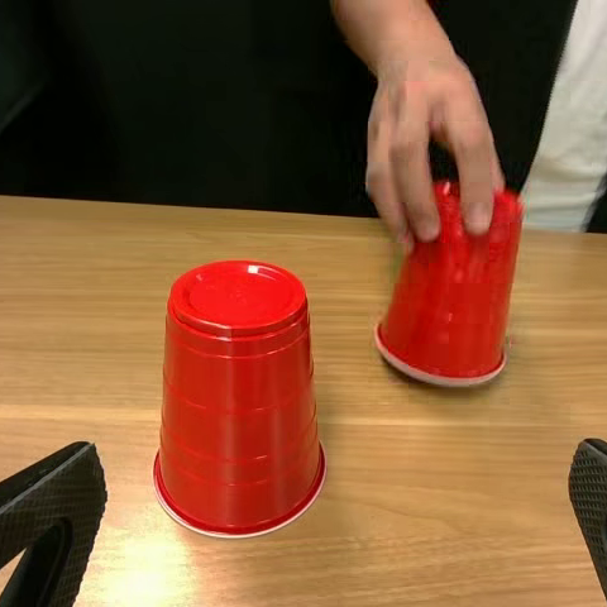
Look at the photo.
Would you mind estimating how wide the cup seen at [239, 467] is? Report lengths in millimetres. 70 millimetres.
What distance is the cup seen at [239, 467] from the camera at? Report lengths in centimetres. 22.6 centimetres.
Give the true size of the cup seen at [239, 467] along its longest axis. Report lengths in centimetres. 13.6 centimetres.
